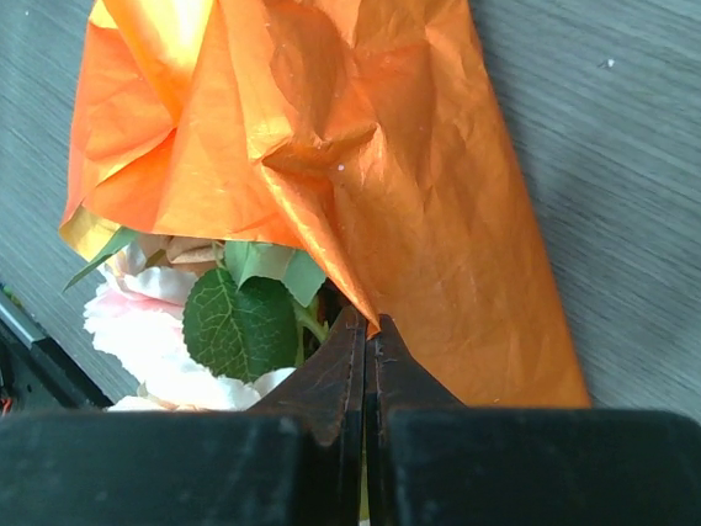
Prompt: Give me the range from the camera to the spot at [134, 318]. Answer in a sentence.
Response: The spot at [134, 318] sits 22.0 centimetres from the camera.

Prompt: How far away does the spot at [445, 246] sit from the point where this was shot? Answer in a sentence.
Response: The z-distance from the camera to the spot at [445, 246] is 16.0 centimetres.

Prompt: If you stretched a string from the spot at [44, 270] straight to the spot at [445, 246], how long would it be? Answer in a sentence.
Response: The estimated distance from the spot at [445, 246] to the spot at [44, 270] is 32.2 centimetres.

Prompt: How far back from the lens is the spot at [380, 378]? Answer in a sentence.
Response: The camera is separated from the spot at [380, 378] by 9.3 centimetres.

